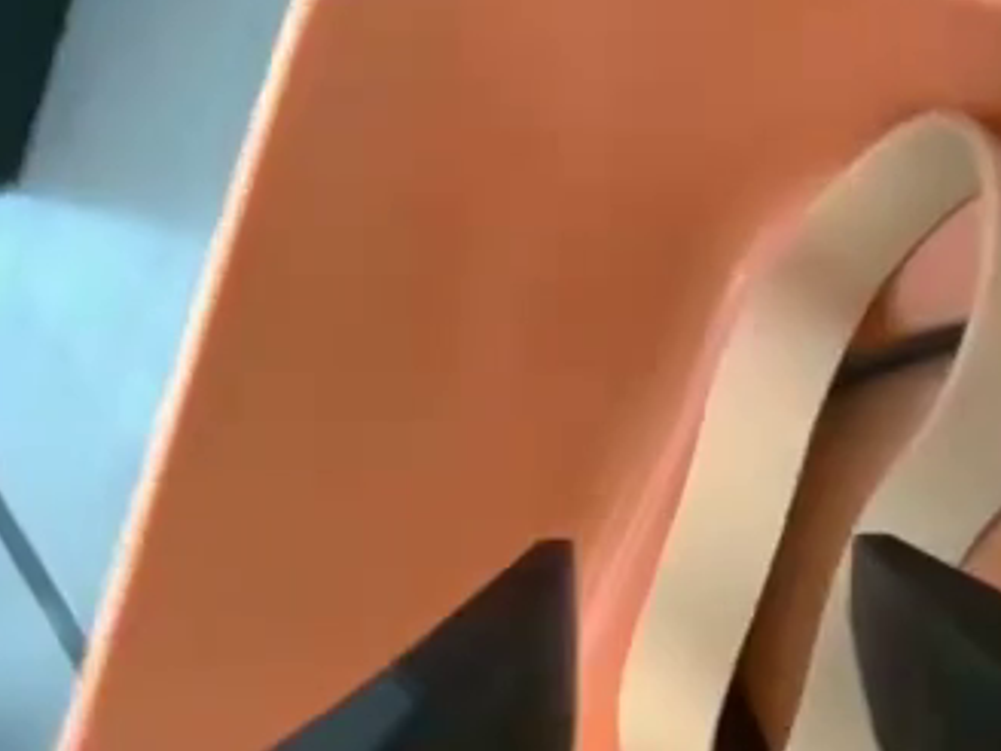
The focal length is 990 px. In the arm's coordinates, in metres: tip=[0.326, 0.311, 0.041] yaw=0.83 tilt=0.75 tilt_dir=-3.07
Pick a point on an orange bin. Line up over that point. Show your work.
Orange bin: pixel (517, 233)
Going straight down, the gripper lands at: (834, 559)
Offset right in the picture ~ -0.027 m
Offset up in the picture ~ 0.043 m
Picture right, in the arm's axes = (cos(yaw), sin(yaw)) = (cos(0.83), sin(0.83)) = (0.675, 0.738)
Picture up, in the arm's axes = (-sin(yaw), cos(yaw)) = (-0.738, 0.675)
Move = offset right * picture right + offset up * picture up = -0.027 * (0.675, 0.738) + 0.043 * (-0.738, 0.675) = (-0.050, 0.009) m
Goal = tip + move = (0.326, 0.311) + (-0.050, 0.009) = (0.276, 0.320) m
Length of the move = sqrt((-0.050)**2 + 0.009**2) = 0.051 m
Lined up before the move (within 0.02 m)? 0.051 >= 0.02, so no
